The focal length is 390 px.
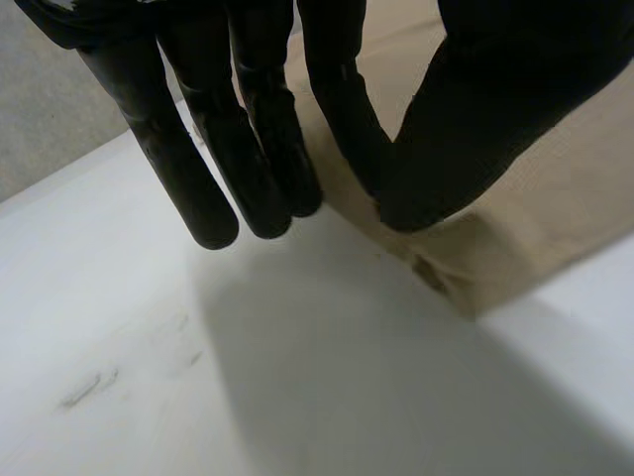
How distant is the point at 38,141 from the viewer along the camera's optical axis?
0.58 metres

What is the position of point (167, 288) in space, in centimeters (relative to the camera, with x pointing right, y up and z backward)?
(-10.5, -3.3, -27.3)

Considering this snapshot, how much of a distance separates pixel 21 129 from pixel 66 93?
8.5 centimetres

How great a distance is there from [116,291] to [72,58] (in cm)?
45.1

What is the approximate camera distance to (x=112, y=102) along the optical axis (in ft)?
1.97

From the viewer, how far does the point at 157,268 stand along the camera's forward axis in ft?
0.97

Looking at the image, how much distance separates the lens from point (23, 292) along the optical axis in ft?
1.12

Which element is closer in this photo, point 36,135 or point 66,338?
point 66,338

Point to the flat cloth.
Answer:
(555, 178)

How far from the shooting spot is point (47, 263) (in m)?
0.37

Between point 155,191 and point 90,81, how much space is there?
30.3cm

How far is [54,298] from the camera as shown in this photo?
0.32m

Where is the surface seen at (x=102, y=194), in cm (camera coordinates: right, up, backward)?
(-25.5, 5.5, -45.7)

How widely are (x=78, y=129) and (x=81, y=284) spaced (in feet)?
1.28

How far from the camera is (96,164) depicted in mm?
552

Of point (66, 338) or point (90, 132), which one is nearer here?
point (66, 338)

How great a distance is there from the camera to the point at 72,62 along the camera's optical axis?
1.837 feet
